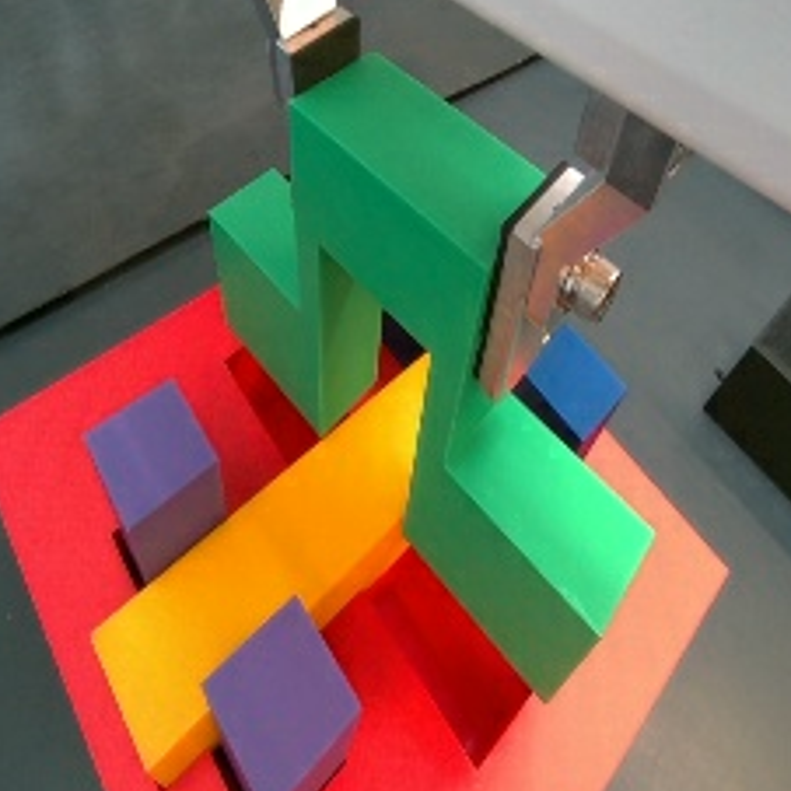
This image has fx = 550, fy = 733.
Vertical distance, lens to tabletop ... 0.258 m
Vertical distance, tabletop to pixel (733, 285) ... 0.000 m
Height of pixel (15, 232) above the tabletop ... 0.031 m
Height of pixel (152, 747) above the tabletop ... 0.084 m
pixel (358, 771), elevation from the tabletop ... 0.053 m
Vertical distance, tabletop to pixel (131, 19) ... 0.082 m
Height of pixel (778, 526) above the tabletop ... 0.000 m
